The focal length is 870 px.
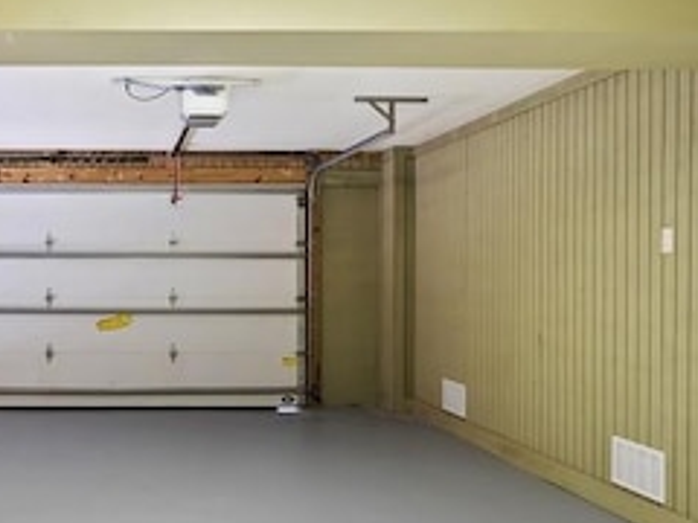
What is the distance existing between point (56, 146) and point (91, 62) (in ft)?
13.3

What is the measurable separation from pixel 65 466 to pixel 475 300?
9.53 ft

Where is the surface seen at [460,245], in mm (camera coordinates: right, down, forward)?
(703, -118, 6442)

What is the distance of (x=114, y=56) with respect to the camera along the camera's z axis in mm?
2728

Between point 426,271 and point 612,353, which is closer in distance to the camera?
point 612,353

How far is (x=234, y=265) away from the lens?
23.4ft

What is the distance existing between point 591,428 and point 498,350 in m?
1.10

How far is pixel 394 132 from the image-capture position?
6030mm

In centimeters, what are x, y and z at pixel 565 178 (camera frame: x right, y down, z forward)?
(108, -45, 508)

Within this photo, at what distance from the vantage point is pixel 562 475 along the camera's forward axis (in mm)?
5073

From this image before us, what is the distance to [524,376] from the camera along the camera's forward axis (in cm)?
553

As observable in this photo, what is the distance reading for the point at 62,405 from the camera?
6.79 meters

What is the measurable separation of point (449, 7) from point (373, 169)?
479 cm

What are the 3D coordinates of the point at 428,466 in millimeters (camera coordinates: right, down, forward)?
(407, 1194, 5424)

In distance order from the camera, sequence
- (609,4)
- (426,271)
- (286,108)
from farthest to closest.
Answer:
(426,271) → (286,108) → (609,4)

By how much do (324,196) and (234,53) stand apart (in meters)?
4.71

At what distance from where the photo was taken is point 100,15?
2.43m

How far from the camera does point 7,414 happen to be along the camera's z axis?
21.2ft

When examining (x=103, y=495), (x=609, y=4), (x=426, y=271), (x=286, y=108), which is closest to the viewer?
(x=609, y=4)

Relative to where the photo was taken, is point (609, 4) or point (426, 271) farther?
point (426, 271)

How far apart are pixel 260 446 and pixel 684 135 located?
3.10 m

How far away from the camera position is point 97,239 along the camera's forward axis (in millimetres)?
6784
